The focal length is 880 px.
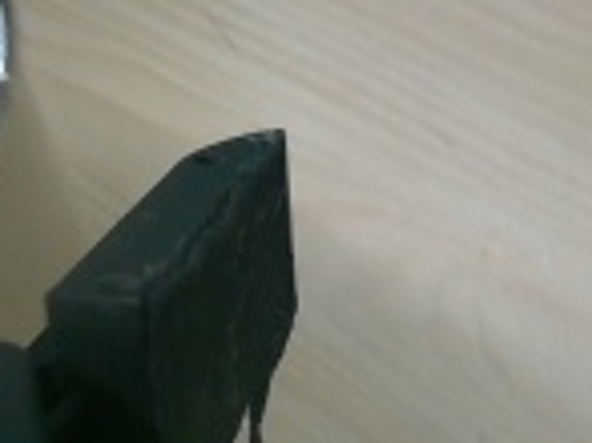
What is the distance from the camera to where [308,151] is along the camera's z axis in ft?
0.922

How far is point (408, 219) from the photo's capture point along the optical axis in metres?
0.264

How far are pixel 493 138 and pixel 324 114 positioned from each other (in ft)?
0.182

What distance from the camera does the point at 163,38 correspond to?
12.25 inches

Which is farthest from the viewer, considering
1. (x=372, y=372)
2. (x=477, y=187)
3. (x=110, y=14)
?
(x=110, y=14)

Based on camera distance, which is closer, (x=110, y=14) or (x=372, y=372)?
(x=372, y=372)

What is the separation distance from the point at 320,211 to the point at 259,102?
0.047 meters

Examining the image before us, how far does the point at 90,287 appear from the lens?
0.241 feet

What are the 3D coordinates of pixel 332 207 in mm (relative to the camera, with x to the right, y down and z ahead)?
(12, -4, 269)

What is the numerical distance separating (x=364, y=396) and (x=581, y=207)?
86mm

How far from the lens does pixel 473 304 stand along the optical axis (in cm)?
24.8

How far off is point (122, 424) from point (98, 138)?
226mm

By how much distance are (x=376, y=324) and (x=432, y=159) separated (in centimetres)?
5.8

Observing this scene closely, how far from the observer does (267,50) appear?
30.4cm

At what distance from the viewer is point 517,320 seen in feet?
0.799

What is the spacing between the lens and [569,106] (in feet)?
0.910

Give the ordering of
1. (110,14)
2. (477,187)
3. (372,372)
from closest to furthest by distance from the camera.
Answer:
(372,372) < (477,187) < (110,14)

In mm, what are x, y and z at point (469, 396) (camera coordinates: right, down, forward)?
(46, 47, 235)

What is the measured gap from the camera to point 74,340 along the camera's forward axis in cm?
7.3

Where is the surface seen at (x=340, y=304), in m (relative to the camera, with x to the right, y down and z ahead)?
(0.013, 0.023, 0.253)

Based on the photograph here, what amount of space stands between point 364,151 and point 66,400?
21.0cm

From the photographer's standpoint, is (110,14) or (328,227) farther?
(110,14)
